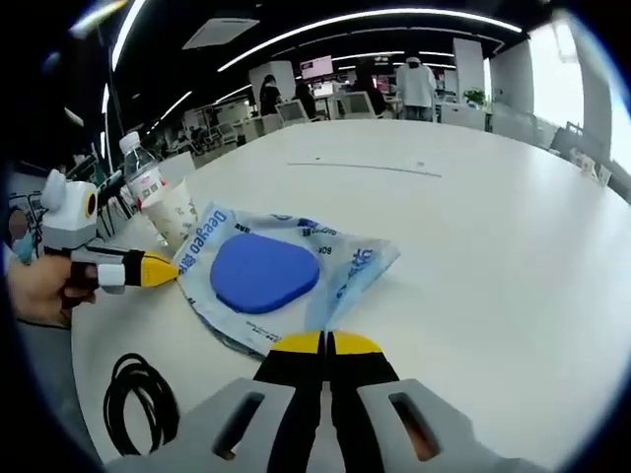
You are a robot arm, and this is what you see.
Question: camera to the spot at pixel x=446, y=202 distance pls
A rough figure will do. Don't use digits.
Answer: Twenty-two centimetres

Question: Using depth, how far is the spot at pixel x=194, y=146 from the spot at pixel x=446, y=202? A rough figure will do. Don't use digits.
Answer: Five hundred eighty-eight centimetres

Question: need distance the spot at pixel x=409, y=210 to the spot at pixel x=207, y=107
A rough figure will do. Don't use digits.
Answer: Six hundred ten centimetres

